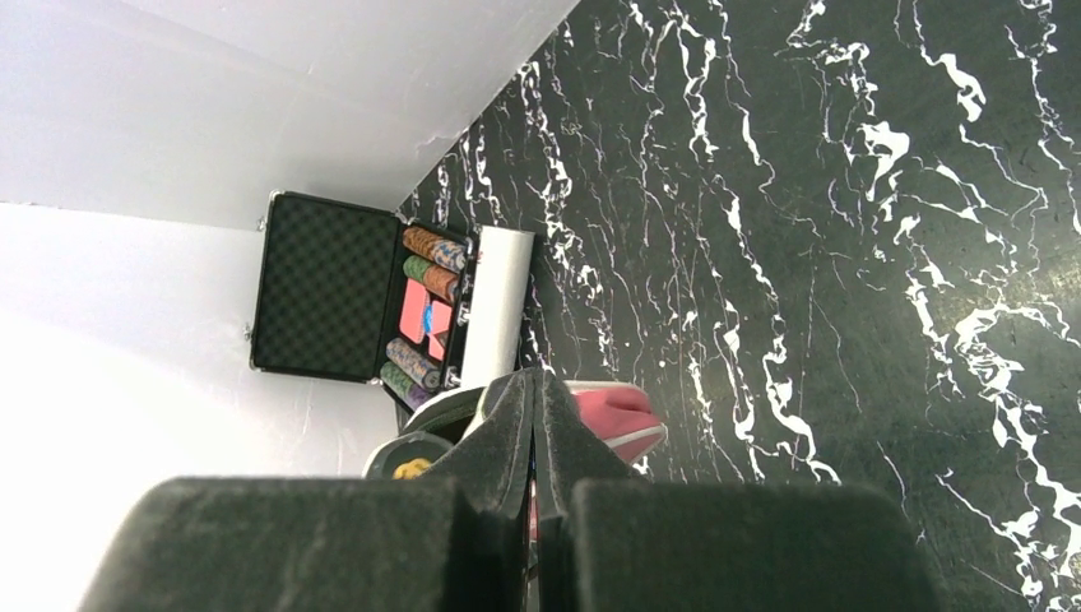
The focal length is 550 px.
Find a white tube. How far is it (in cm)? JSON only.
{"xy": [501, 279], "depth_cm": 67.0}
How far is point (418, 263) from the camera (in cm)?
85.4
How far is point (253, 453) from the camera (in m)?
0.882
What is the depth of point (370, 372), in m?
0.954
